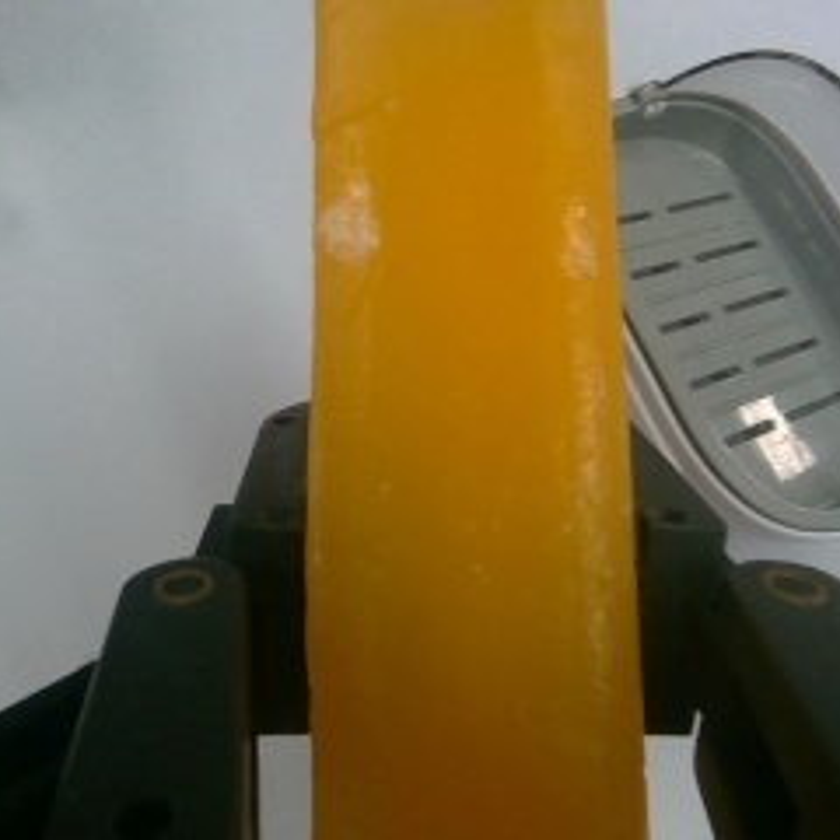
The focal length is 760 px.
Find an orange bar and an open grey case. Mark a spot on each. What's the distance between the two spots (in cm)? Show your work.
Orange bar: at (470, 435), depth ≈ 7.0 cm
Open grey case: at (799, 299), depth ≈ 21.6 cm
Offset in the image plane ≈ 11.7 cm
Depth offset = 21.6 - 7.0 = 14.6 cm
Straight-line distance = √(offset in the image plane² + depth offset²) = √(11.7² + 14.6²) = 18.7 cm
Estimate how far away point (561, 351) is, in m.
0.071
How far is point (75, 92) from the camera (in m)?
0.262
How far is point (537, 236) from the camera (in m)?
0.072
